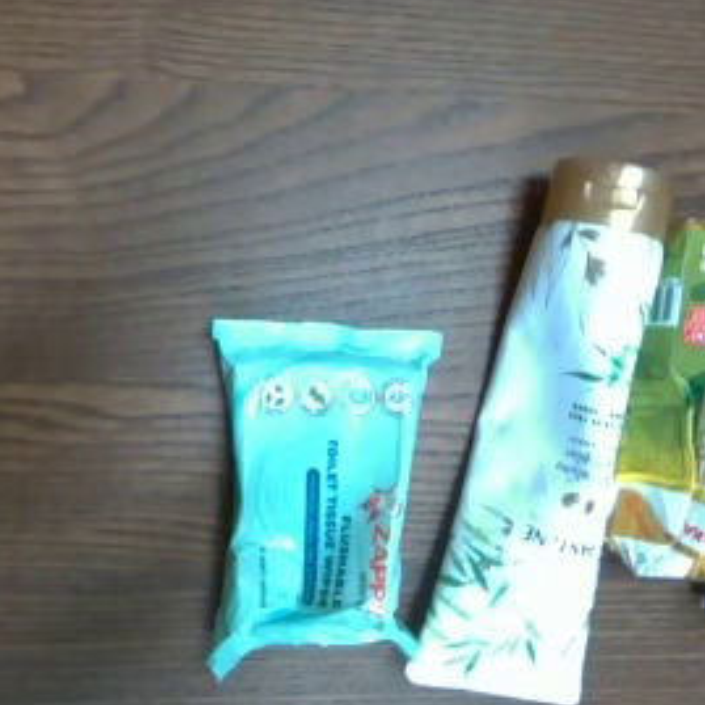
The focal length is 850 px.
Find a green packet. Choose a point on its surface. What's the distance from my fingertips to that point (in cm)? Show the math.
Where the fingertips would meet: pixel (322, 608), depth ≈ 9.5 cm
Green packet: pixel (323, 381), depth ≈ 32.0 cm
Forward = object depth - fingertip depth = 32.0 - 9.5 = 22.5 cm
Right of the fingertips ≈ -0.2 cm
Down from the fingertips ≈ -0.6 cm
Total distance = sqrt(forward^2 + right^2 + down^2) = sqrt(22.5^2 + (-0.2)^2 + (-0.6)^2) = 22.5 cm
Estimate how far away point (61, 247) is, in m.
0.334
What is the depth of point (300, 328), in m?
0.328
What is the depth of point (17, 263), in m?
0.331
